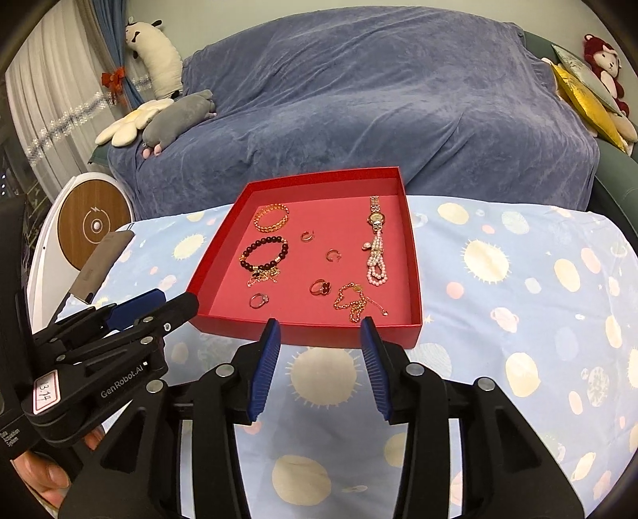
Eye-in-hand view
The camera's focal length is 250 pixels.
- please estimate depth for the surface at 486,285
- 22.8 centimetres
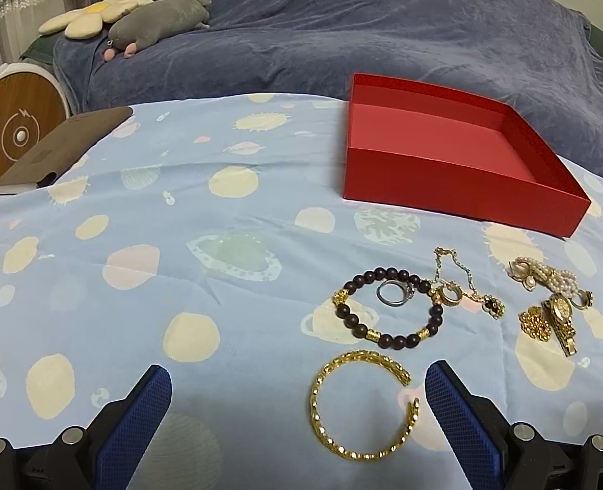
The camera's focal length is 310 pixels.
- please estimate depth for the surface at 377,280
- 20.2 centimetres
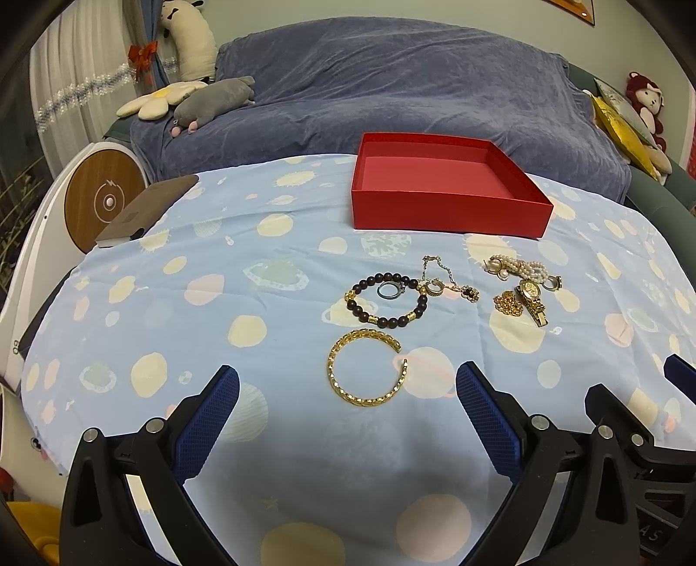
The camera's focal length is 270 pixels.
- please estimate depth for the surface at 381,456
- 14.6 centimetres
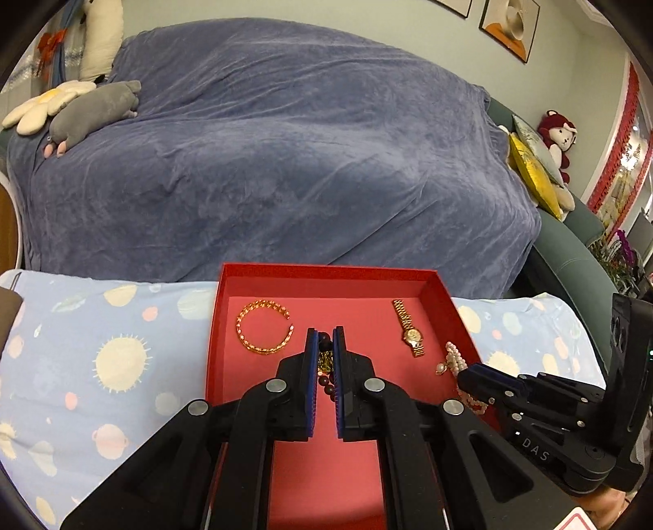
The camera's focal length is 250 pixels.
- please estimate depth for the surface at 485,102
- 103.2 centimetres
